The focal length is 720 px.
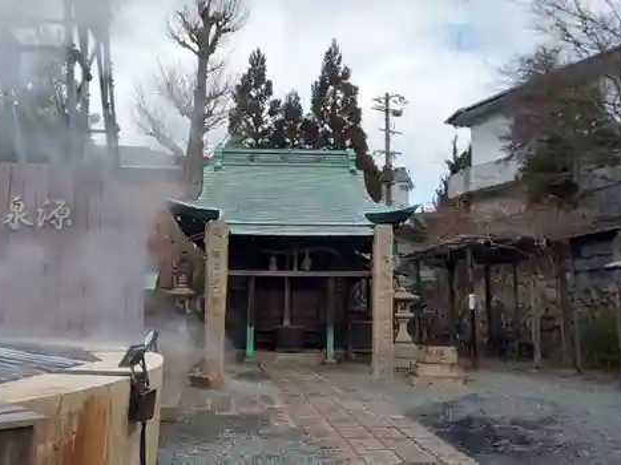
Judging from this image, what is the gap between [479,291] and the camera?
17.9 m

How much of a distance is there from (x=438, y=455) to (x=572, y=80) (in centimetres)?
1184

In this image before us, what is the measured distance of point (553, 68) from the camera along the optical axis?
16022 mm

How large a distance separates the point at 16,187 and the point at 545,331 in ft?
34.4

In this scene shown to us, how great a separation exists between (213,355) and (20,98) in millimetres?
4355

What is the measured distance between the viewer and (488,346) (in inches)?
595

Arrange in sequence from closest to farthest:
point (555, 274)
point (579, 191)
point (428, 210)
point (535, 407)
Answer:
point (535, 407) → point (555, 274) → point (579, 191) → point (428, 210)

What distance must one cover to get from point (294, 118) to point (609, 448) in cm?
2017

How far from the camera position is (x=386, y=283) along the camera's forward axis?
37.3 ft

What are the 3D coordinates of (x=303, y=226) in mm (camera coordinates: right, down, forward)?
(-119, -103, 12338)

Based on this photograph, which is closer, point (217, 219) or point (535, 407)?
point (535, 407)

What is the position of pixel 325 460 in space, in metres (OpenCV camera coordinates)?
(0.11, 1.70, 5.35)

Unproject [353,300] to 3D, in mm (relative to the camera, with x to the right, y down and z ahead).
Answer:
(878, 1426, 15009)

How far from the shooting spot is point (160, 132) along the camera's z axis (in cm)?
1983

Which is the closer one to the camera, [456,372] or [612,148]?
[456,372]

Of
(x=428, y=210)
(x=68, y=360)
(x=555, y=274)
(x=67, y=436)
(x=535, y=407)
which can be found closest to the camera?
(x=67, y=436)

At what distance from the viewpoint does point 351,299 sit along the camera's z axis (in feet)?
48.7

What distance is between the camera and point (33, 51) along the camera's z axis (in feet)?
25.1

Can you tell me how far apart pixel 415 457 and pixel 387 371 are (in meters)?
5.58

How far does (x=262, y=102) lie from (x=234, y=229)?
1387 cm

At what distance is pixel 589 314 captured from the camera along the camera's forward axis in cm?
1379

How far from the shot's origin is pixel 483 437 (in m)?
6.40
